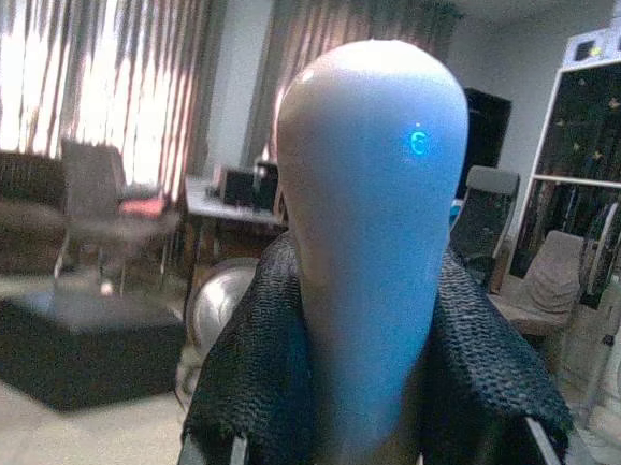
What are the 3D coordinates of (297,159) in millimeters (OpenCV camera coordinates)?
(-2, -10, 61)

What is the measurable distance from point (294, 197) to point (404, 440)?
0.045 meters

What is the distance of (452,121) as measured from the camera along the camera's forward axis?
0.060m

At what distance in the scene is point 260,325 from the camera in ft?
0.212

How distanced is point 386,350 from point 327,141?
1.23 inches

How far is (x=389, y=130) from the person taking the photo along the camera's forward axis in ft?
0.187

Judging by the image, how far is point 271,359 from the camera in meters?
0.061

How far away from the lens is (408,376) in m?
0.066

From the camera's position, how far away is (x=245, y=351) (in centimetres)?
6.2

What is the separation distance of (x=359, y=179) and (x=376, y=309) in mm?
18

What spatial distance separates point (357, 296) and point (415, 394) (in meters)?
0.021

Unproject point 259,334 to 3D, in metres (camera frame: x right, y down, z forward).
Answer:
(-0.007, 0.015, 0.064)

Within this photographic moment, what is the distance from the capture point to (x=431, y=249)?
0.061 meters

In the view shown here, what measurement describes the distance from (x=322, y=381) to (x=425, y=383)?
0.016 metres

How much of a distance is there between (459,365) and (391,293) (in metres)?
0.015

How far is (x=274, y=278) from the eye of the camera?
7.1cm

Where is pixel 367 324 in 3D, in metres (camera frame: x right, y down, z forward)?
(0.008, 0.013, 0.062)

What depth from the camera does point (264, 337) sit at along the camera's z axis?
0.063m
